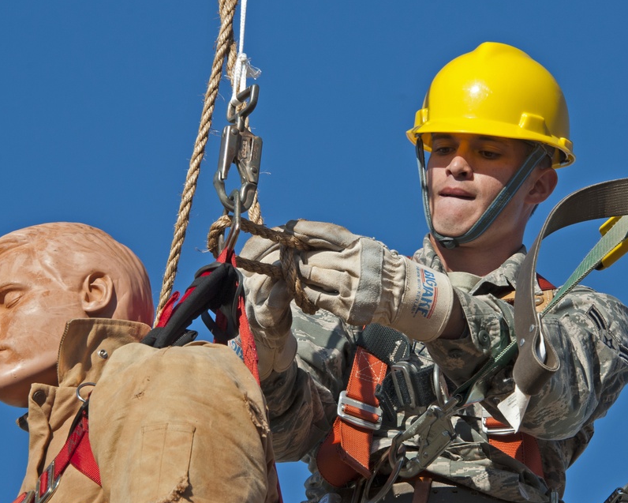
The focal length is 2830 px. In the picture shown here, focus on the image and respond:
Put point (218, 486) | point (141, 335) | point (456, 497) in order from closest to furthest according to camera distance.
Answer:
point (218, 486) → point (141, 335) → point (456, 497)

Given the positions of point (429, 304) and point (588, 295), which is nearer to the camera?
point (429, 304)

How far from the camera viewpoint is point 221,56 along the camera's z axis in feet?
30.2

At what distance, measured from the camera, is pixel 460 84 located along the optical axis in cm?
1284

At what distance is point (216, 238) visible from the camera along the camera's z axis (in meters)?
8.69

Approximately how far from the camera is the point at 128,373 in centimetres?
711

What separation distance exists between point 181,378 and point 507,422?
317 centimetres

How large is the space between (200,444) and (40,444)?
1767 millimetres

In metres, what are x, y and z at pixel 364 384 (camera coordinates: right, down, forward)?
(0.19, 0.51, 10.77)

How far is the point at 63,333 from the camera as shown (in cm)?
852

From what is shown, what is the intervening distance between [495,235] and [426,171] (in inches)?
25.3

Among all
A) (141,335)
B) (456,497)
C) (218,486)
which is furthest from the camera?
(456,497)

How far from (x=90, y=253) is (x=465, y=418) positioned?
2379mm

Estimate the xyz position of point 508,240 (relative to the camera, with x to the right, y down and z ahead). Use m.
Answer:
(0.84, -0.05, 12.15)

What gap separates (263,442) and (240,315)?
3.72 ft

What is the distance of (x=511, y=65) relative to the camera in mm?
12998

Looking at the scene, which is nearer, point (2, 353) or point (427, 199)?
point (2, 353)

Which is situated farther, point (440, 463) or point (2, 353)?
point (440, 463)

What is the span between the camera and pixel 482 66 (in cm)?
1298

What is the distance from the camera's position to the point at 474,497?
1051 centimetres

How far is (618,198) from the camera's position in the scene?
938 centimetres

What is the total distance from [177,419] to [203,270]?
1.50m

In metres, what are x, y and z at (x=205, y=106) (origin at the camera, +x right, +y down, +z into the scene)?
(-0.35, -0.47, 9.23)
